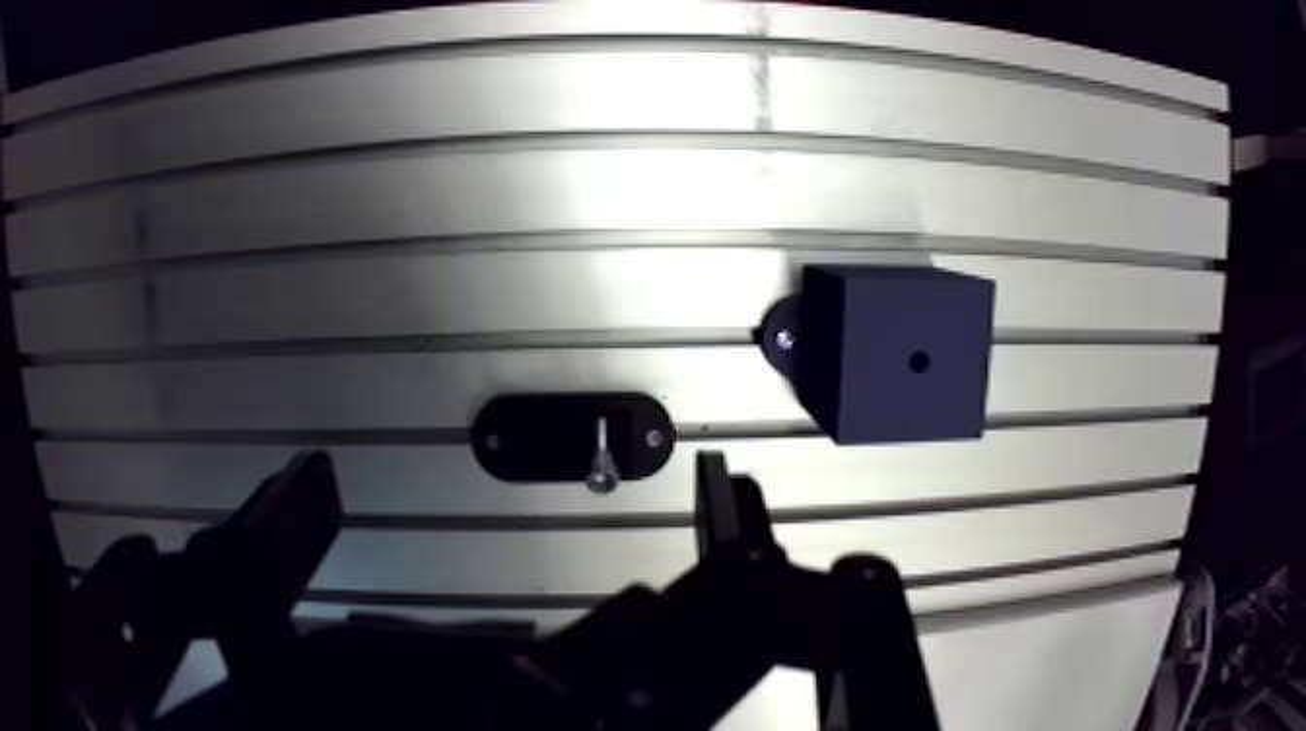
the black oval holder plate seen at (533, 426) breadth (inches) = 1.7
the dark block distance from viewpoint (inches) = 12.2
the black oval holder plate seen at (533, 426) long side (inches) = 4.0
